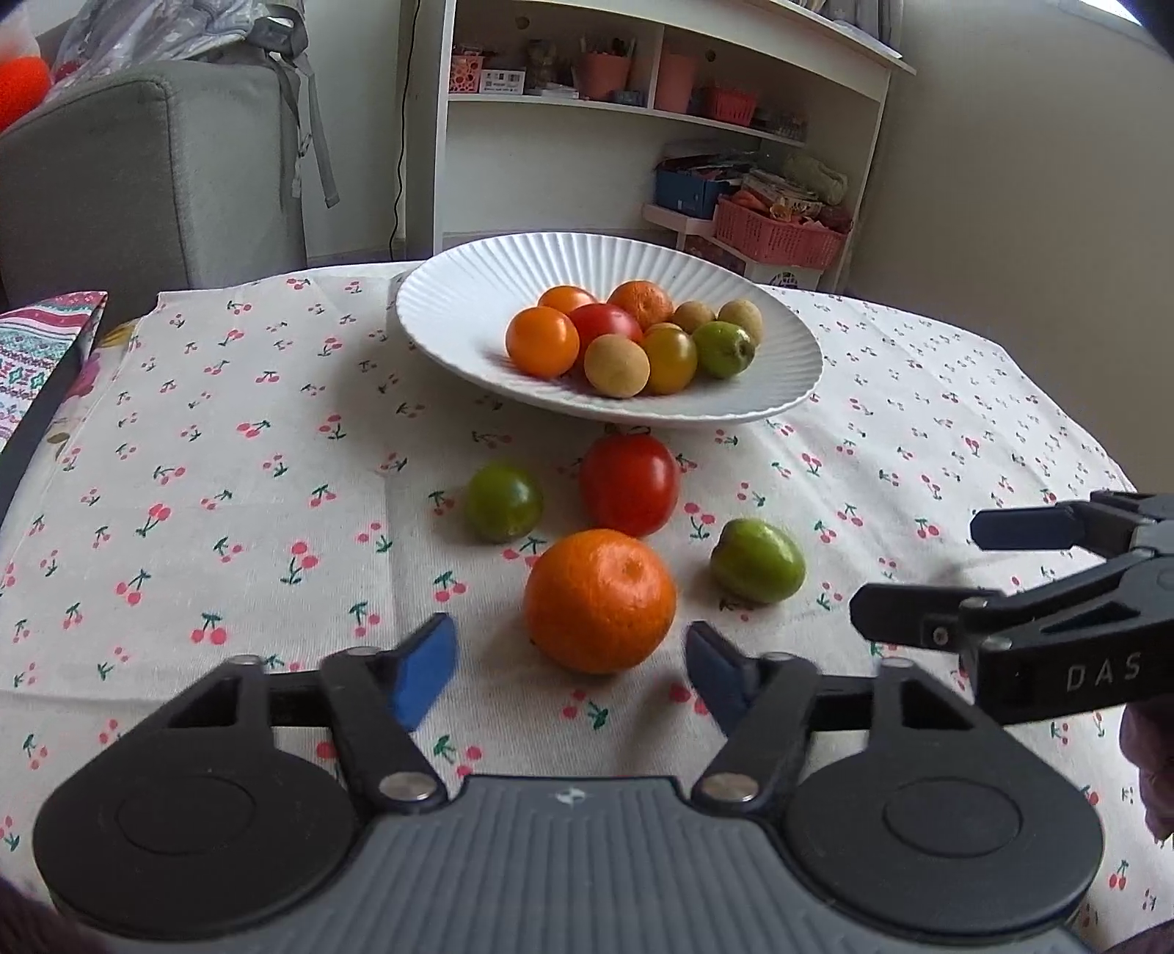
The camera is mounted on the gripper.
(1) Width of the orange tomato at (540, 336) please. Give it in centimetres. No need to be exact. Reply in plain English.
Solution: About 3 cm.
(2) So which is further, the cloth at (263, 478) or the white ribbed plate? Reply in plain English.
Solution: I'd go with the white ribbed plate.
